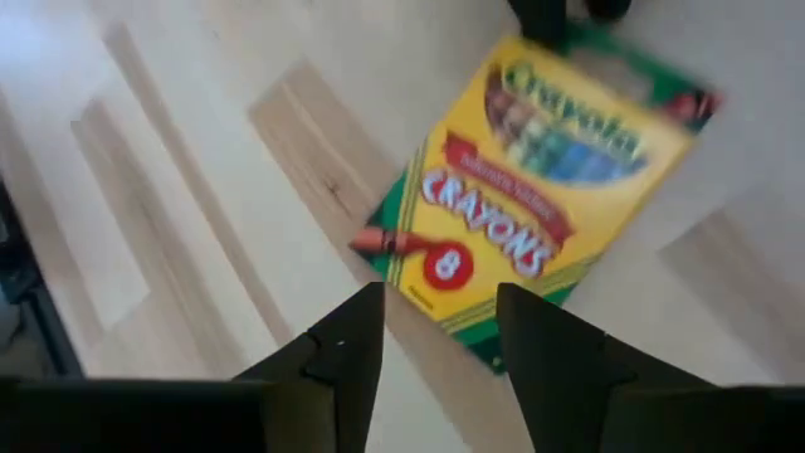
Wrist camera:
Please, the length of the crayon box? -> around 119 mm
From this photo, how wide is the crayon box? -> around 75 mm
